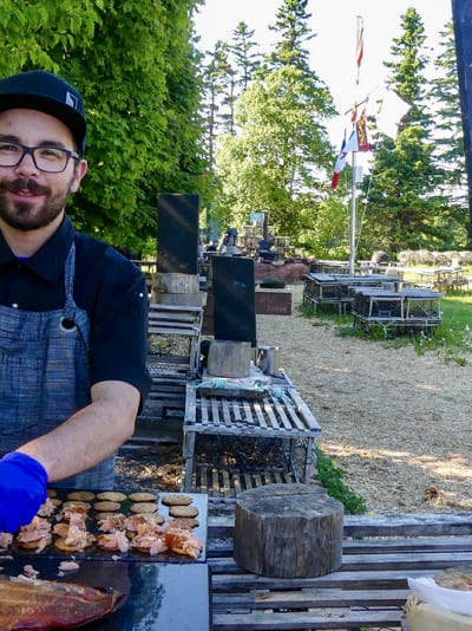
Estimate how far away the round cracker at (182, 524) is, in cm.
202.1
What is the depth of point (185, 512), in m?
2.107
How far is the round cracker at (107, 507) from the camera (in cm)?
210.4
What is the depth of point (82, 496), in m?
2.180
